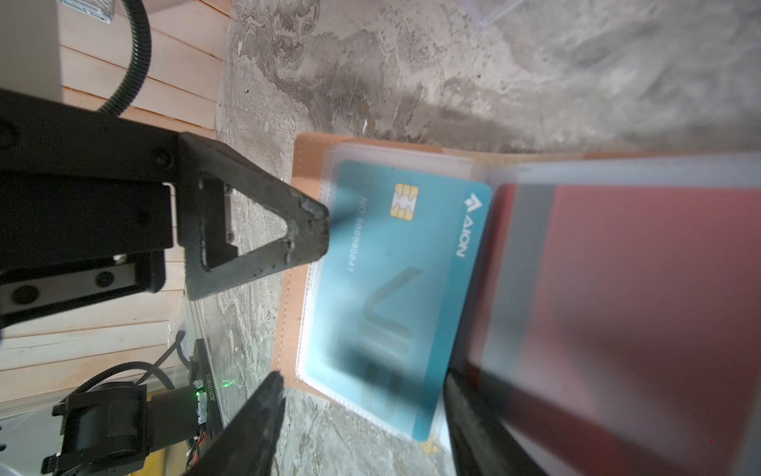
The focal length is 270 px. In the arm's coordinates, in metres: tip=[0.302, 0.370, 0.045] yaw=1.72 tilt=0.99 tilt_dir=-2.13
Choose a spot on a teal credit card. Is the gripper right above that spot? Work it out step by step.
Teal credit card: at (395, 288)
Going straight down, the gripper lands at: (371, 384)
Offset right in the image ≈ 0.012 m
Offset up in the image ≈ 0.033 m
Image right, in the arm's axes = (cos(yaw), sin(yaw)) = (cos(1.72), sin(1.72)) = (-0.149, 0.989)
Image up, in the arm's axes = (-sin(yaw), cos(yaw)) = (-0.989, -0.149)
Move = offset right * image right + offset up * image up = 0.012 * (-0.149, 0.989) + 0.033 * (-0.989, -0.149) = (-0.034, 0.007) m
Goal = tip + move = (0.302, 0.370) + (-0.034, 0.007) = (0.268, 0.377) m
Length of the move = sqrt((-0.034)^2 + 0.007^2) = 0.035 m
Lined up (within 0.02 m)? 0.035 >= 0.02, so no
